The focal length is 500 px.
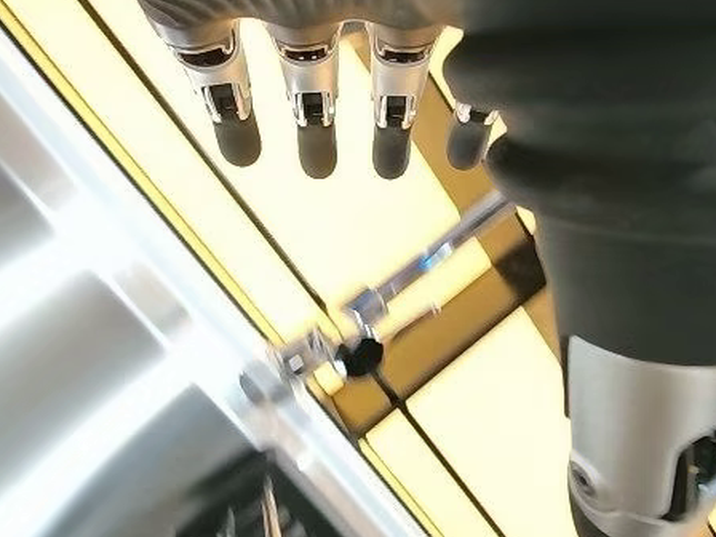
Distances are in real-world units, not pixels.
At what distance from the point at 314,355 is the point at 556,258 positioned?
392 millimetres

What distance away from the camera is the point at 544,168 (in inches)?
2.58

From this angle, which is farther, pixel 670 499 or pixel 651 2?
pixel 670 499

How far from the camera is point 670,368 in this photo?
72 mm

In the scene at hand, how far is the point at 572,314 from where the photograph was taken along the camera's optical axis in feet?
0.254

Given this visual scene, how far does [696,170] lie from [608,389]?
0.125ft

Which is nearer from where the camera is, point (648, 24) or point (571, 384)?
point (648, 24)

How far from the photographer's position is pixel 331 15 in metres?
0.083

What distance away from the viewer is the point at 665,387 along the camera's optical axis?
0.074 m

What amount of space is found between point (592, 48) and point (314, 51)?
0.086 m

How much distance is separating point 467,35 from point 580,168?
0.070 ft

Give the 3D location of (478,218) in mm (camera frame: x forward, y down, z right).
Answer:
(534, -53, 126)

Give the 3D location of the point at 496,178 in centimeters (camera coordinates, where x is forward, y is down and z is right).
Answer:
(7.3, -1.3, 2.0)

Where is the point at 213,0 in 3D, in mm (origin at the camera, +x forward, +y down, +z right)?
(84, -44, -24)

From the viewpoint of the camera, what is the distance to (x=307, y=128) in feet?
0.552

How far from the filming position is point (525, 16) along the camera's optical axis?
56mm

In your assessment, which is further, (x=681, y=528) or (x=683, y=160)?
(x=681, y=528)

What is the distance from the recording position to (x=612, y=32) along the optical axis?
5.3cm

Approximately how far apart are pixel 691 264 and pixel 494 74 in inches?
1.31

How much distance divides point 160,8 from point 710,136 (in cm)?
8.6

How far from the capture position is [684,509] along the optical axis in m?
0.089
